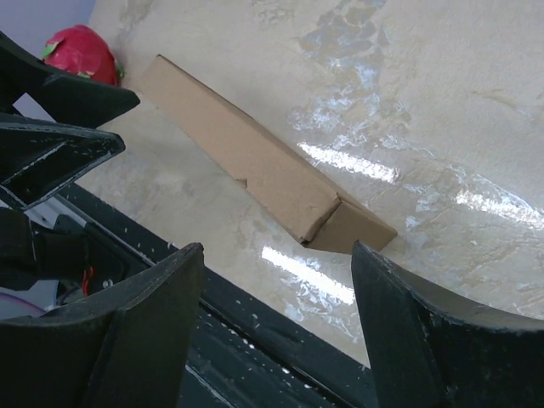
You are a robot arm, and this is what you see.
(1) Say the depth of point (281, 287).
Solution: Somewhere near 321 millimeters.
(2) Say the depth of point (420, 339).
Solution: Somewhere near 78 millimeters.
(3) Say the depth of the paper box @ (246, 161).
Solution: Somewhere near 190 millimeters.
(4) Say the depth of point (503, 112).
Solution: Somewhere near 248 millimeters.
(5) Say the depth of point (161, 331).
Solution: Somewhere near 99 millimeters.
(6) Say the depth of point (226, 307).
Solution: Somewhere near 352 millimeters.
